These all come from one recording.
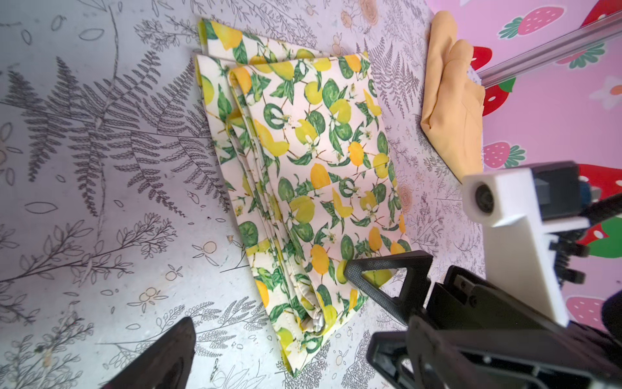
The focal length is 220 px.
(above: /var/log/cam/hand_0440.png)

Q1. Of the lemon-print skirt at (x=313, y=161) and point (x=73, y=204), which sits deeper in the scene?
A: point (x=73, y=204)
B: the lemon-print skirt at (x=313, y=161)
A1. B

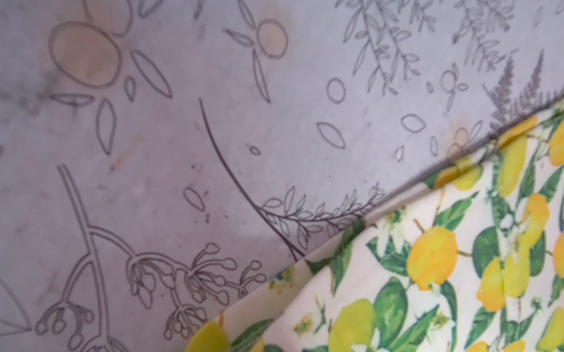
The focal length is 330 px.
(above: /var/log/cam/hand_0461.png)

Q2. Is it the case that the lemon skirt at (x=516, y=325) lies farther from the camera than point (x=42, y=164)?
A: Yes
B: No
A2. A

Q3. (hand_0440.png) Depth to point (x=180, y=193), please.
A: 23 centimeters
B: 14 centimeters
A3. B

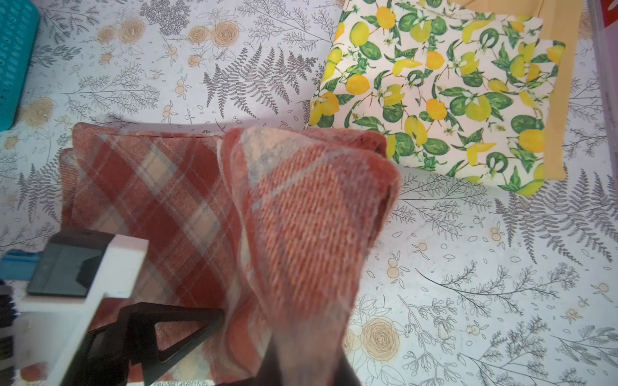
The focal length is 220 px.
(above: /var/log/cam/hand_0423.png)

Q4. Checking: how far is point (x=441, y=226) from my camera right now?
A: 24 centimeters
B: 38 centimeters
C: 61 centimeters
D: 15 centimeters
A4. A

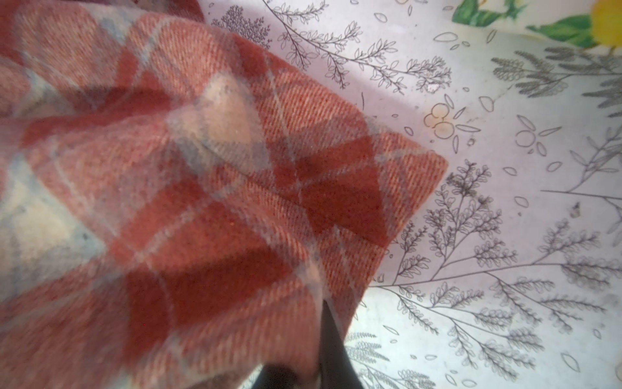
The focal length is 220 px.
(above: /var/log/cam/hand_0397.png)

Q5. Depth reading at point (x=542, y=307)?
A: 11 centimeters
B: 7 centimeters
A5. A

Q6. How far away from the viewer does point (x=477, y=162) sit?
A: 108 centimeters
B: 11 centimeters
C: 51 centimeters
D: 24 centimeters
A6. B

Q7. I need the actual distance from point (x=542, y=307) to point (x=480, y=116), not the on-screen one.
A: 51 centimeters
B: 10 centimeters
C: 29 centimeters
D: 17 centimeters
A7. B

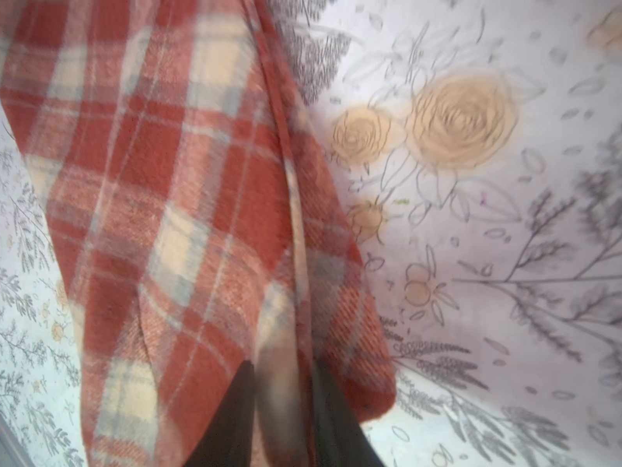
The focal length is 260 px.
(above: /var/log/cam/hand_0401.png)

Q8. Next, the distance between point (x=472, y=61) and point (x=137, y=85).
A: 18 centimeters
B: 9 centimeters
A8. A

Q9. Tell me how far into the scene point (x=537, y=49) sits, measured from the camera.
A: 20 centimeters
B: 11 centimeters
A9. B

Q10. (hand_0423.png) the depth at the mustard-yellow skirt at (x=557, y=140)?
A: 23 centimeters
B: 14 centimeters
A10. A

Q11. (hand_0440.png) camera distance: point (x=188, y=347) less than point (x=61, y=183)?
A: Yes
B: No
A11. A

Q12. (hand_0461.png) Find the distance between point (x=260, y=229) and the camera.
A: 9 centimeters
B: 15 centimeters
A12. A

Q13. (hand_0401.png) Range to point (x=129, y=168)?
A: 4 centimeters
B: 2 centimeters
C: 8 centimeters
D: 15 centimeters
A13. D

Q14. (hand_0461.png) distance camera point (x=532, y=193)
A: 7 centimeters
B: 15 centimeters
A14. B

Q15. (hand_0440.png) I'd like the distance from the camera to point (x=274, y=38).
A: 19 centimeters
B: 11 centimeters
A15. A

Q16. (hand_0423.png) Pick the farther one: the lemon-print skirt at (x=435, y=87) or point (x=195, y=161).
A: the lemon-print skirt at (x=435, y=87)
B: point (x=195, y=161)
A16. B

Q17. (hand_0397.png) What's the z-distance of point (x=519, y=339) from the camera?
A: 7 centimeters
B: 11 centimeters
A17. B

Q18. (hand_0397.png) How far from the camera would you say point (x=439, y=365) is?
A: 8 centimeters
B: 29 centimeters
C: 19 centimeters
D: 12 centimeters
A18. D

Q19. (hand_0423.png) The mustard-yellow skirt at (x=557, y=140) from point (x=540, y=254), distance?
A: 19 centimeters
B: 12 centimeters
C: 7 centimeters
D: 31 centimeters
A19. B

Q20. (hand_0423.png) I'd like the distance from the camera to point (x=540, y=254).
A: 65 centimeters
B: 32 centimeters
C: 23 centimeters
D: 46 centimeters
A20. C

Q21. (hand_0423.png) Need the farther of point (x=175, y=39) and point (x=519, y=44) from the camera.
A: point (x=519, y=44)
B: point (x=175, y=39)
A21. B

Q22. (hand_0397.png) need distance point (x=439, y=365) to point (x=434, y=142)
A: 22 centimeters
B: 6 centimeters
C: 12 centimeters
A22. C

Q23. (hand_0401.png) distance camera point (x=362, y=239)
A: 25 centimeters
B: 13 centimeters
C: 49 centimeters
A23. B

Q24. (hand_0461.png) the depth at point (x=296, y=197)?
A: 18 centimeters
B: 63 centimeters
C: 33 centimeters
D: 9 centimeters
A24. D

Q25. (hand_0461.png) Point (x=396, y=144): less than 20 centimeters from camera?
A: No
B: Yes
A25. B

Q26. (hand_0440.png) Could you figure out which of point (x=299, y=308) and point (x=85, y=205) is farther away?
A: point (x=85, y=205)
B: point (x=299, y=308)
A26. B

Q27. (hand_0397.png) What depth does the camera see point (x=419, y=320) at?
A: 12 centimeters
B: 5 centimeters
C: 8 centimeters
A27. A

